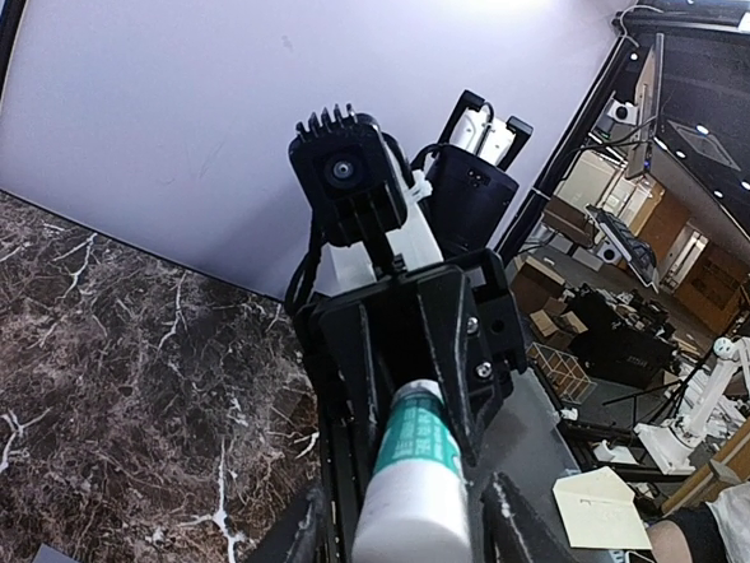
**Question:** What about the glue stick seen at 414,526, within 4 cm of the jaw tips?
**Answer:** yep

**Question:** Where do I need to move, side to side and up and down, to be pointing at the small green label seen at 417,434 (cm)?
**Answer:** The gripper is lined up with the small green label seen at 417,434 once it moves 0.3 cm right and 0.1 cm up.

**Question:** How far is it, along the gripper's heading, from the fingertips to the small green label seen at 417,434 (cm)?
**Answer:** Counting only the direction the gripper points, the small green label seen at 417,434 is ahead of the jaw tips by 1.9 cm.

